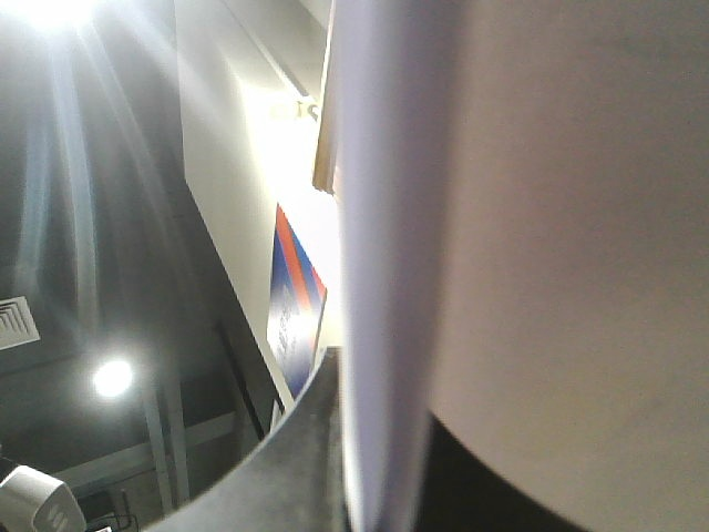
Q: which one is more distant pixel (400,339) or pixel (472,477)
A: pixel (400,339)
Q: what depth is pixel (427,328) at
A: 37.7 cm
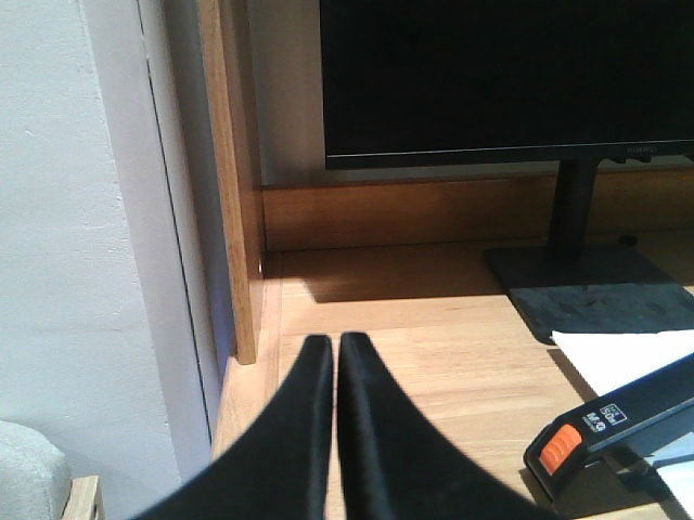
Q: which one is more distant pixel (498,261) or pixel (253,499)
A: pixel (498,261)
Q: what depth is pixel (215,401) at
A: 60.8 cm
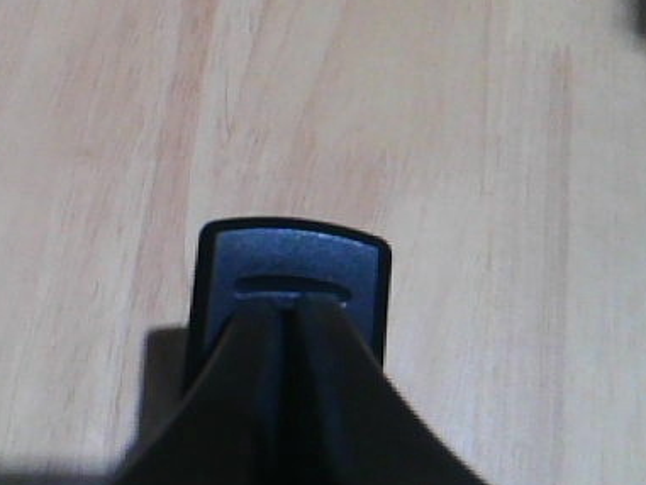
Q: which one is more distant pixel (256,95) or pixel (17,340)
A: pixel (256,95)
Q: what depth is pixel (207,331) at
A: 13.3 cm
